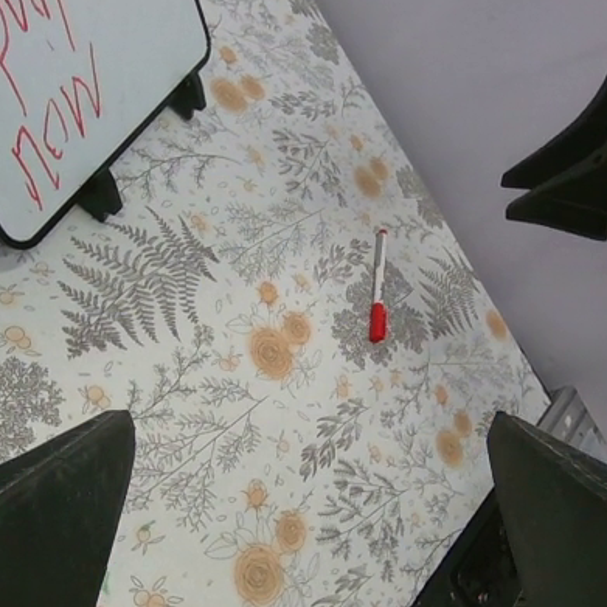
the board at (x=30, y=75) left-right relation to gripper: left
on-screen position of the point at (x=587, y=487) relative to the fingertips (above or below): below
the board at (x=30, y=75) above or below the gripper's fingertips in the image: above
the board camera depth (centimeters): 36.0
